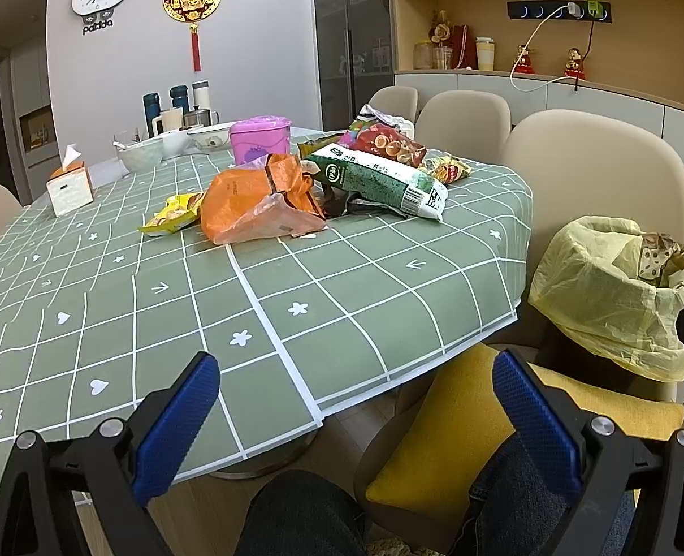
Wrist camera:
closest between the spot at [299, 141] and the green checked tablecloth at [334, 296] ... The green checked tablecloth at [334, 296].
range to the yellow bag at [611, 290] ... 320 millimetres.
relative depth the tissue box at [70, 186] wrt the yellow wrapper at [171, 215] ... 126 millimetres.
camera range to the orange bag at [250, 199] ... 295 millimetres.
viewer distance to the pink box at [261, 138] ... 432 millimetres.
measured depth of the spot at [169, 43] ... 1552 millimetres.
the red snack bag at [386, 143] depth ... 375 millimetres.
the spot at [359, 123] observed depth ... 407 millimetres.
